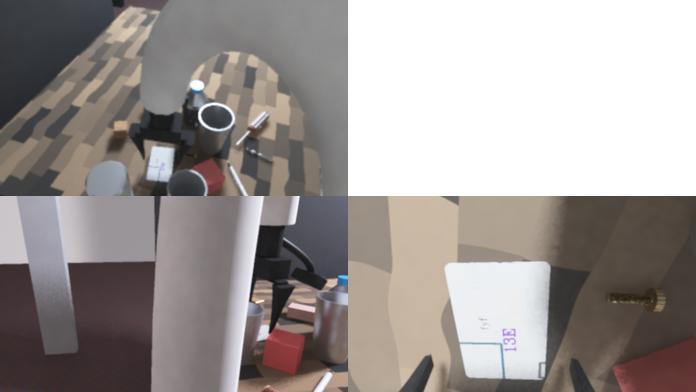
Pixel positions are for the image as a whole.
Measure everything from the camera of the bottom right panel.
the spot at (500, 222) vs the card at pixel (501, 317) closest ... the spot at (500, 222)
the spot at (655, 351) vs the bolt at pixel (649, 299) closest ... the bolt at pixel (649, 299)
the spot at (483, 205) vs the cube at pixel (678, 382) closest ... the spot at (483, 205)
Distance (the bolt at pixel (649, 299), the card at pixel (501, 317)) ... 3.0 inches
